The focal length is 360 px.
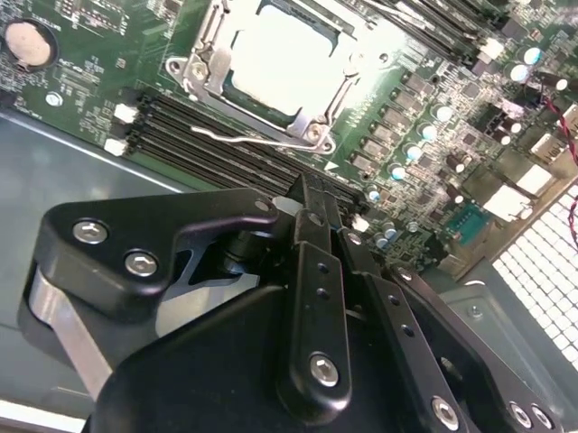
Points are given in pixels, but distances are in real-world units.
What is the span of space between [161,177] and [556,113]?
0.716 ft

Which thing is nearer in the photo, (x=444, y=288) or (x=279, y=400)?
(x=279, y=400)

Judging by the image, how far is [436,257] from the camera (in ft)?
0.778

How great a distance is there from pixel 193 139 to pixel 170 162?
0.022 meters

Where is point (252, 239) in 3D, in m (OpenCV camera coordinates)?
(-0.010, 0.007, 0.105)

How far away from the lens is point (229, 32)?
0.173 meters

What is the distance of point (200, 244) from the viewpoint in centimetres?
9.2

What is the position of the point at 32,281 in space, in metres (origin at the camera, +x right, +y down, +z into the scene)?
(-0.051, 0.014, 0.072)

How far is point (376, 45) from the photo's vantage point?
0.600ft

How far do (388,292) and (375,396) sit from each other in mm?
32

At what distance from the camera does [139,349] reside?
0.060 m

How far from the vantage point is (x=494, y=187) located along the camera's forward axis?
204 mm

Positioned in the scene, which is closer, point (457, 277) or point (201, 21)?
point (201, 21)

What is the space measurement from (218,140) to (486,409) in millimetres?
176

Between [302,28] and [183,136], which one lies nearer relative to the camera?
[302,28]

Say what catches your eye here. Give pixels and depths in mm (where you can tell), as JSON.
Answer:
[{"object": "thin wire lever", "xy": [263, 141]}, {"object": "cover", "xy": [357, 59], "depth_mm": 182}, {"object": "cpu", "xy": [275, 59], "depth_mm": 179}]

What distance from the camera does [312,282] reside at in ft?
0.277

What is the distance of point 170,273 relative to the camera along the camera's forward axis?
0.236 feet
